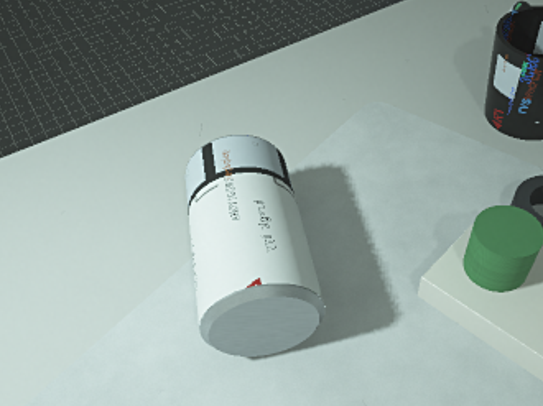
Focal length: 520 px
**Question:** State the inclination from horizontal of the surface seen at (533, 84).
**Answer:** 85°

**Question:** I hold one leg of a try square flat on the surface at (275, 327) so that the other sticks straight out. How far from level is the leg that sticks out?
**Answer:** 0°

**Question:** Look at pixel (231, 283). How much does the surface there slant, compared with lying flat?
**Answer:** 19°

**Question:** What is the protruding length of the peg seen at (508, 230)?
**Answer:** 33 millimetres

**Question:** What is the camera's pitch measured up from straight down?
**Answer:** 43°

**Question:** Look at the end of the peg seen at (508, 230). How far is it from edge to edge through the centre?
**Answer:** 37 millimetres

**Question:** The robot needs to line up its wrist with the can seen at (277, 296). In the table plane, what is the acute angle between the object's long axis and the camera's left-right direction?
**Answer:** 81°

